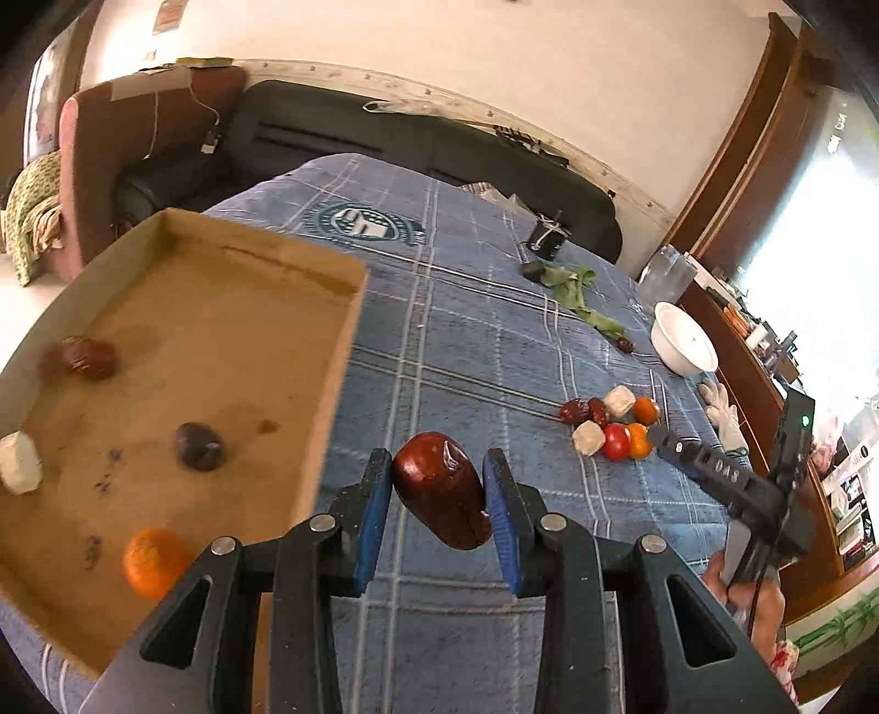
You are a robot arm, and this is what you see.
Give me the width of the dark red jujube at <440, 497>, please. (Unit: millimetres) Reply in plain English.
Edge to edge, the dark red jujube at <440, 497> spans 27 mm.
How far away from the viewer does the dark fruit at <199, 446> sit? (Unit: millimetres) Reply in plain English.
The distance from the camera to the dark fruit at <199, 446> comes out to 127 mm.
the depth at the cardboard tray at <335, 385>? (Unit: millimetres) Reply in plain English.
The distance from the camera to the cardboard tray at <335, 385> comes out to 171 mm.
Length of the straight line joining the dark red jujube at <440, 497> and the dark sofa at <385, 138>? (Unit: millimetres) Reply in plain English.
The Euclidean distance from the dark red jujube at <440, 497> to the dark sofa at <385, 138> measures 1369 mm.
